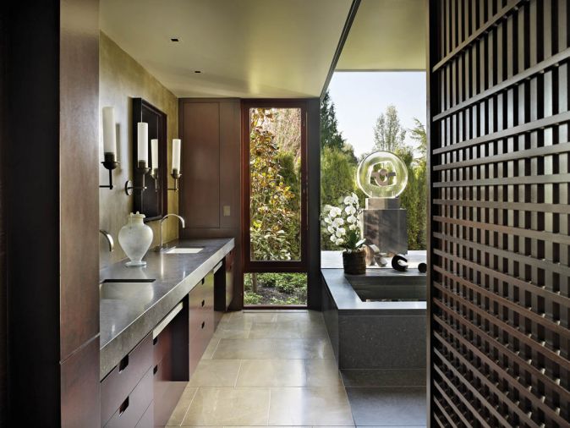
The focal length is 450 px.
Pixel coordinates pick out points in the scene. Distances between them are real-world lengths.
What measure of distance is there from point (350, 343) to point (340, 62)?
8.00 ft

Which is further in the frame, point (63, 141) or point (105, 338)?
point (105, 338)

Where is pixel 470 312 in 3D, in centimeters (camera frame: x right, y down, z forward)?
(48, 26, 117)

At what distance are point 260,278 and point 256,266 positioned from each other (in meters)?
0.15

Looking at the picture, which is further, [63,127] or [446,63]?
[446,63]

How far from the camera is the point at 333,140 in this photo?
5000mm

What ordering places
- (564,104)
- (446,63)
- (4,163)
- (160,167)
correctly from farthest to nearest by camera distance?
1. (160,167)
2. (446,63)
3. (4,163)
4. (564,104)

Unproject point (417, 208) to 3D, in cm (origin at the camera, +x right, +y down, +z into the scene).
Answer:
(142, -6, 479)

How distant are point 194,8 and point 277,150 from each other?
262 centimetres

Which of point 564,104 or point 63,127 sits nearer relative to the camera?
point 564,104

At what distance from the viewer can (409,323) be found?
10.5ft

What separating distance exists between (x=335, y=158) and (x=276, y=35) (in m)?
2.03

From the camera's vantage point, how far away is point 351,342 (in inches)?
128

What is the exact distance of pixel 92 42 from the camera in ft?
3.69

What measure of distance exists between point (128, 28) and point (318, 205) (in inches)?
111

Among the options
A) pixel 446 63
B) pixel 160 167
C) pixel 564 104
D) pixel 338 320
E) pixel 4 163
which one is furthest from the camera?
pixel 160 167

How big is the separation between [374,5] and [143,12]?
144 cm

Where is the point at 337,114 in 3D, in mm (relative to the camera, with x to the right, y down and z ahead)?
(582, -1093, 4914)

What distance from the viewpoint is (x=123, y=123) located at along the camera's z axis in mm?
3400

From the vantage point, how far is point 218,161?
16.8ft

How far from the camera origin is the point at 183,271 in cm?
271

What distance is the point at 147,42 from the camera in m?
3.24

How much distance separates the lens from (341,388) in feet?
9.80
